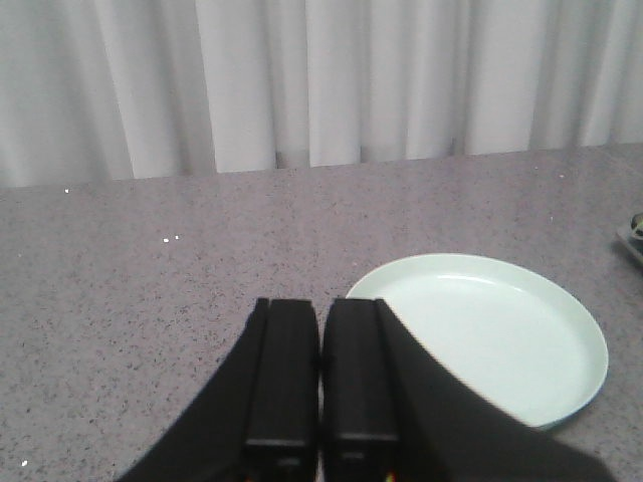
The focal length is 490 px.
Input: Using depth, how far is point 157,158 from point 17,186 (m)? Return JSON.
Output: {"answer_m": 0.20}
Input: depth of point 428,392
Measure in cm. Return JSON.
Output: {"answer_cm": 8}
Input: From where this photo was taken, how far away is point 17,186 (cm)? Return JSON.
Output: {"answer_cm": 70}
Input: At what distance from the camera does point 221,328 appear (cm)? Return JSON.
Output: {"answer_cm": 40}
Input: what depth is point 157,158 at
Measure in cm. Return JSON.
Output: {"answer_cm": 68}
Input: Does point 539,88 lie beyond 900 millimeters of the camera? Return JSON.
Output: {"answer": false}
